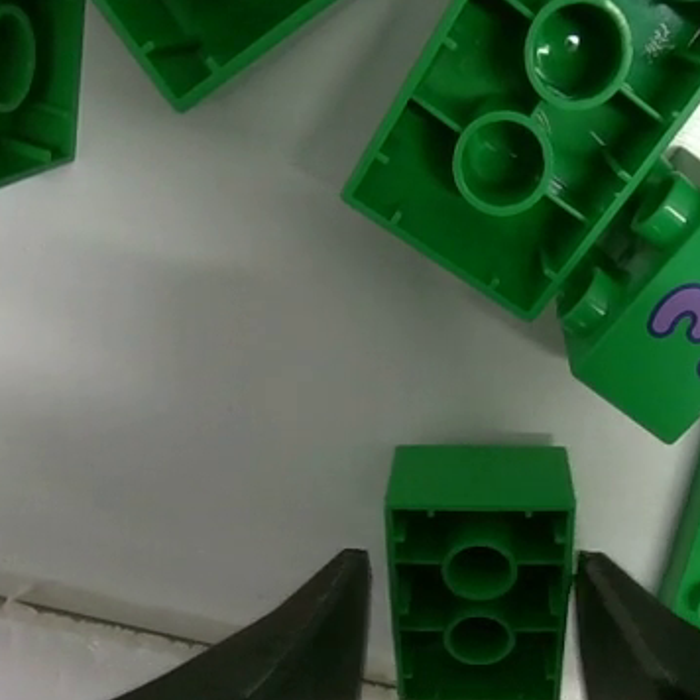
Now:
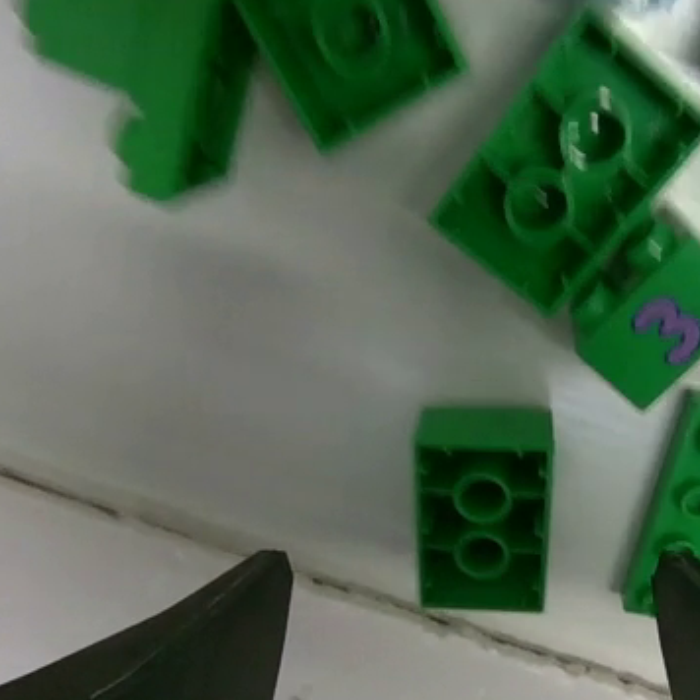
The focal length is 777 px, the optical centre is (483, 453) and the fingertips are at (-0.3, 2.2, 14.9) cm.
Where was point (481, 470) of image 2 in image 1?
[475, 534]
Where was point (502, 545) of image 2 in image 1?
[505, 625]
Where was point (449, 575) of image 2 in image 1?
[435, 663]
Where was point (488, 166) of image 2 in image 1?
[424, 108]
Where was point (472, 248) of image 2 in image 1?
[412, 233]
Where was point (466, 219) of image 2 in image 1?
[399, 189]
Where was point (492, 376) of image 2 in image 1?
[471, 404]
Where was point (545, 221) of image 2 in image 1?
[514, 184]
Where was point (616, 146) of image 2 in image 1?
[611, 65]
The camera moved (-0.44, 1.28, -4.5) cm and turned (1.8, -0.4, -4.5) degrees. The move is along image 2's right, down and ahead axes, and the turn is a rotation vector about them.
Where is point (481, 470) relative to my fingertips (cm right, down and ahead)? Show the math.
In image 1: (475, 534)
Lens distortion: small
Without the rotation = (475, 534) rotated by (-1.8, 0.4, 4.5) degrees = (473, 558)
Parallax in y = 558 − 470 = 88 px
Pixels from centre = 558 − 453 = 105 px
Depth = (focal length × move down − pixels from centre × move ahead) ÷ parallax = (777 × 1.28 − 105 × (-4.5)) ÷ 88 = (994.56 − (-472.5)) ÷ 88 = 1467.06 ÷ 88 = 16.7 cm
Right of the camera = (x − centre x) × depth ÷ focal length = (481 − 483) × 16.7 ÷ 777 = 0.0 cm
Down from the camera = (y − centre y) × depth ÷ focal length = (470 − 453) × 16.7 ÷ 777 = 0.4 cm
From the fingertips = (right, down, depth) − fingertips = (0.0, 0.4, 16.7) − (-0.3, 2.2, 14.9) = (0.3, -1.8, 1.8) cm
Would closing now pinch that exact spot? no
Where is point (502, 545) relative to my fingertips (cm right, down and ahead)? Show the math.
In image 1: (505, 625)
Lens distortion: small
Without the rotation = (505, 625) rotated by (-1.8, 0.4, 4.5) degrees = (496, 652)
Parallax in y = 652 − 545 = 107 px
Pixels from centre = 652 − 453 = 199 px
Depth = (focal length × move down − pixels from centre × move ahead) ÷ parallax = (777 × 1.28 − 199 × (-4.5)) ÷ 107 = (994.56 − (-895.5)) ÷ 107 = 1890.06 ÷ 107 = 17.7 cm
Right of the camera = (x − centre x) × depth ÷ focal length = (502 − 483) × 17.7 ÷ 777 = 0.4 cm
Down from the camera = (y − centre y) × depth ÷ focal length = (545 − 453) × 17.7 ÷ 777 = 2.1 cm
From the fingertips = (right, down, depth) − fingertips = (0.4, 2.1, 17.7) − (-0.3, 2.2, 14.9) = (0.7, -0.1, 2.8) cm
Would closing now pinch that exact spot? no
